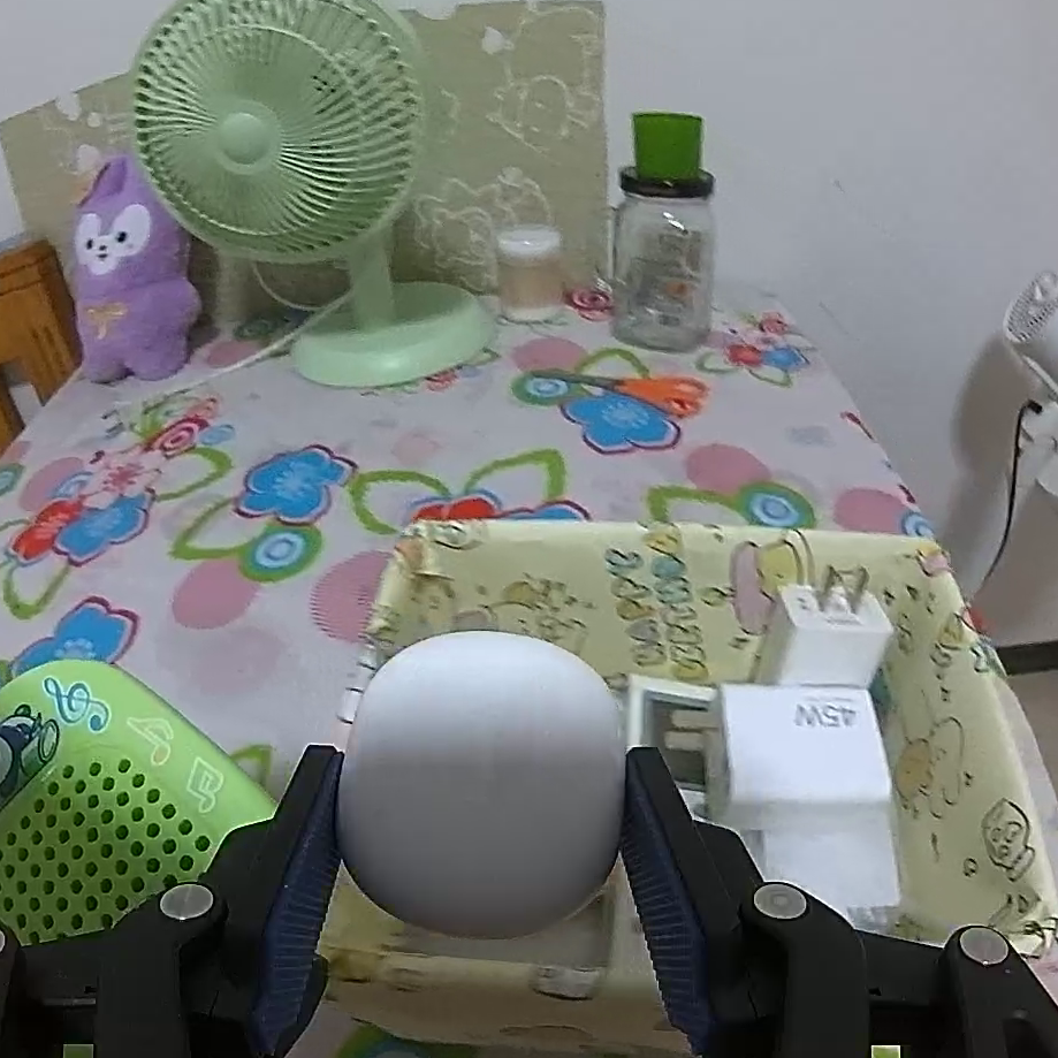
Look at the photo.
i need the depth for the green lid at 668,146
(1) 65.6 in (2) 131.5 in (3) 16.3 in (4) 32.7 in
(3)

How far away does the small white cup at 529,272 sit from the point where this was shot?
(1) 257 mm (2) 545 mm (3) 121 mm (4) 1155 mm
(2)

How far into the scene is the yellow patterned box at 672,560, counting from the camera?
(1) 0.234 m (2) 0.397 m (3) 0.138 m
(1)

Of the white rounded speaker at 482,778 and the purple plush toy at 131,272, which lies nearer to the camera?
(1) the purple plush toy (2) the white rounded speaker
(2)

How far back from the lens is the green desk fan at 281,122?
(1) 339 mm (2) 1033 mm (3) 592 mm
(1)

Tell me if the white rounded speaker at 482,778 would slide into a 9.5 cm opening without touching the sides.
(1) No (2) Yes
(2)

